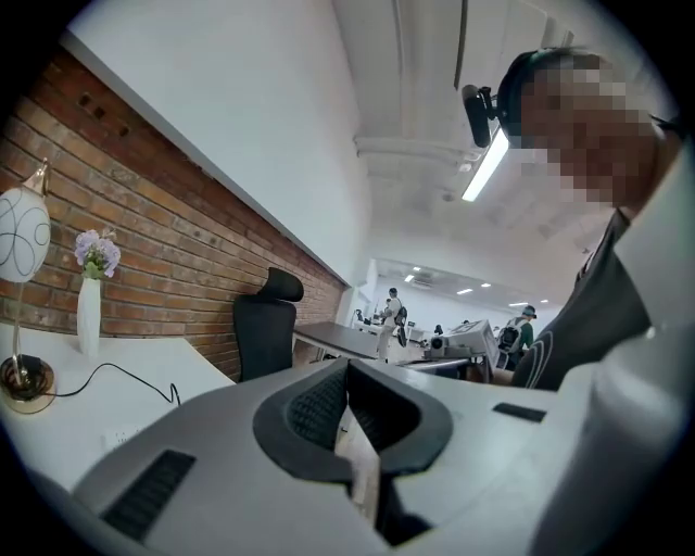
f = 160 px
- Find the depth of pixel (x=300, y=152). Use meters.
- approx. 0.80m
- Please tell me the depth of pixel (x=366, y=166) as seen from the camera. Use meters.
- approx. 2.10m
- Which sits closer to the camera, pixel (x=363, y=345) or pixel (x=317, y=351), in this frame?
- pixel (x=363, y=345)
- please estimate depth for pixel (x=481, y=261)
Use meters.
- approx. 2.62m
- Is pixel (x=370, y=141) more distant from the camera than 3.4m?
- no
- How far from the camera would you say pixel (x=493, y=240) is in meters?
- approx. 2.61m
